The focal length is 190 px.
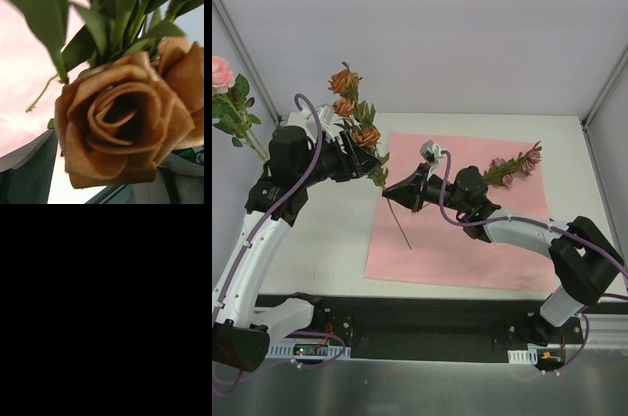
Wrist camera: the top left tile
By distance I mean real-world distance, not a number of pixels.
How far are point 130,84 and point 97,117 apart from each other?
1.8 cm

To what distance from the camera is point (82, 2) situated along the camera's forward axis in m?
0.617

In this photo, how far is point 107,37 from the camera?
8.9 centimetres

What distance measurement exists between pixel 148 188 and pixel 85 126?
1.67 inches

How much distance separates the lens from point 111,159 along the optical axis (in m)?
0.077

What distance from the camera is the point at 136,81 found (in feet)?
0.244

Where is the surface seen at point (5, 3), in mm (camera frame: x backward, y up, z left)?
(-443, 232, 229)

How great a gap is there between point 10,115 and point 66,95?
37.1 cm

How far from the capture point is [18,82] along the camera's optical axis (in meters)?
0.427

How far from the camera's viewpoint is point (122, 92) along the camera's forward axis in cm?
7.2

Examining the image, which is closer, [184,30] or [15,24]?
[15,24]

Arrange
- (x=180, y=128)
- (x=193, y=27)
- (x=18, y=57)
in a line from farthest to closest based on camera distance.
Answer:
1. (x=193, y=27)
2. (x=18, y=57)
3. (x=180, y=128)

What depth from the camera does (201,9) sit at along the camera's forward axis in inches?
28.67

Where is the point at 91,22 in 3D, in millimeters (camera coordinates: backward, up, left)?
(-84, 35, 4)

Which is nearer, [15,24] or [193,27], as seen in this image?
[15,24]

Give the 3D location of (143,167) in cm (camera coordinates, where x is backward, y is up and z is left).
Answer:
(-7.9, -2.8, -1.7)

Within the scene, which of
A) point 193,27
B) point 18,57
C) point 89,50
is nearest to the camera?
point 89,50

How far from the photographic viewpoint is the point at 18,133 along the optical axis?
403 millimetres

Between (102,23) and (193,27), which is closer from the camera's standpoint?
(102,23)

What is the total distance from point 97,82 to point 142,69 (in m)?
0.018

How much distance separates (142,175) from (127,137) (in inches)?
0.71

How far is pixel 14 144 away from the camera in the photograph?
1.286ft

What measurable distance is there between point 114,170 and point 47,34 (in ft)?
0.220
